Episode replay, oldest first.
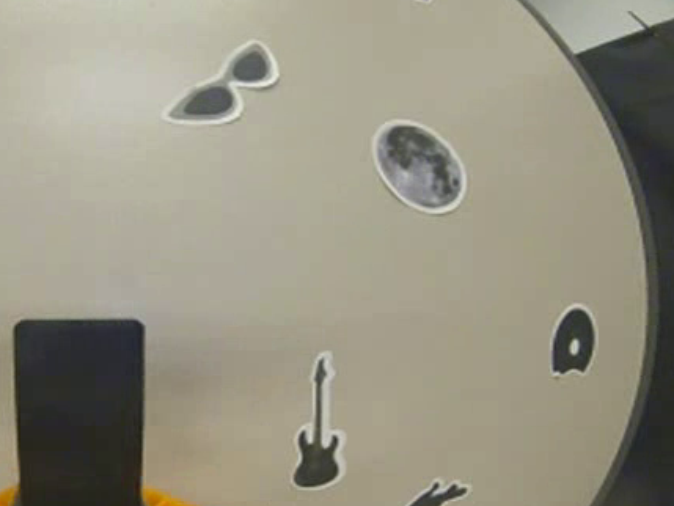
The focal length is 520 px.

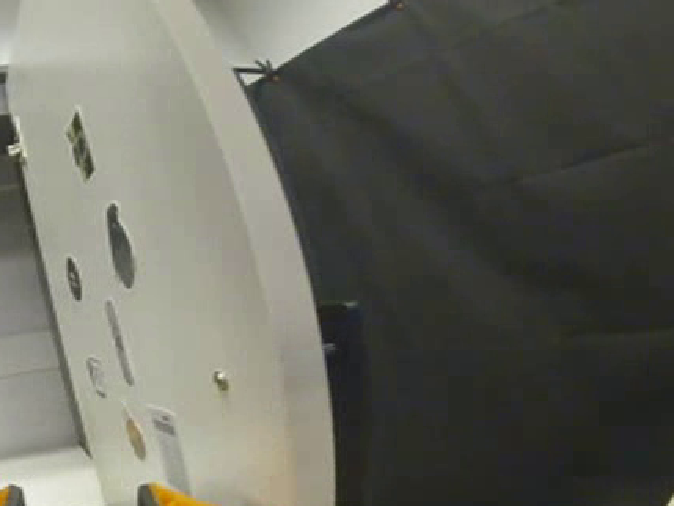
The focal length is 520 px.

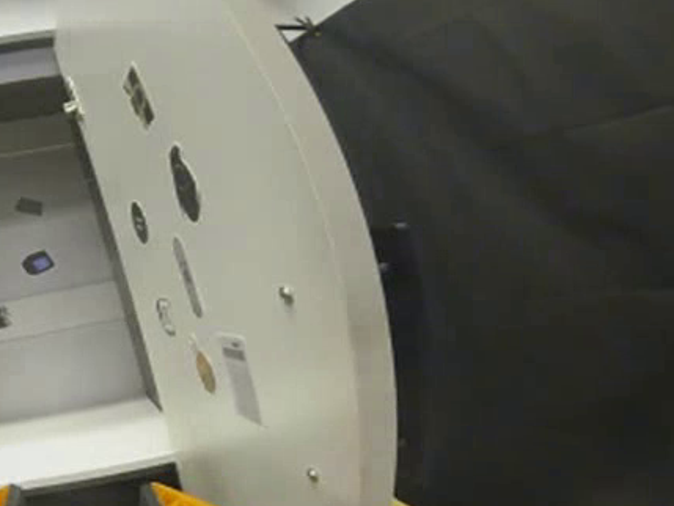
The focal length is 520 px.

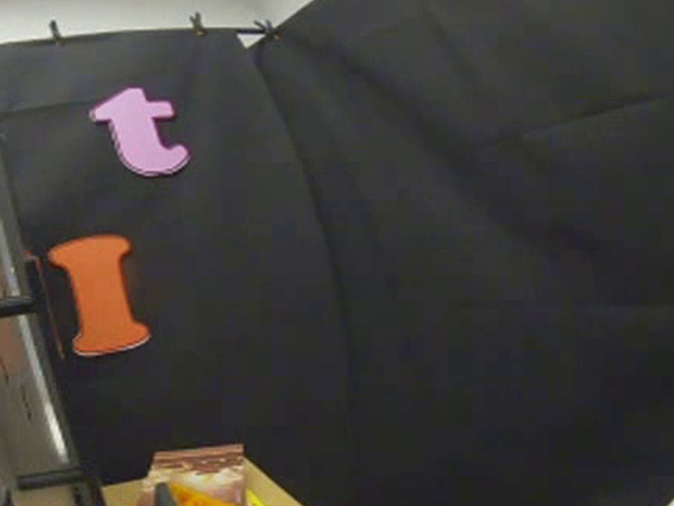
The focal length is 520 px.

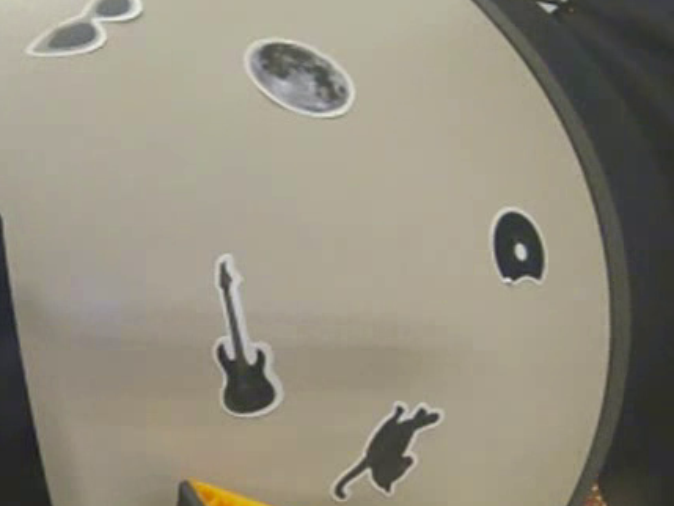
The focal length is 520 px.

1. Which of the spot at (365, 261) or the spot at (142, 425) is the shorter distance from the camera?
The spot at (142, 425)
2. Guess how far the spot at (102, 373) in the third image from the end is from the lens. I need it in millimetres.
About 754 mm
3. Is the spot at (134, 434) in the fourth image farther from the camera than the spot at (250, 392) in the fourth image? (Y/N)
N
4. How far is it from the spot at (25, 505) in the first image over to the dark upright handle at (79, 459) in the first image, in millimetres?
About 23 mm
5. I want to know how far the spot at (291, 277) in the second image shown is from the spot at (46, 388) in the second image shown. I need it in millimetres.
About 755 mm
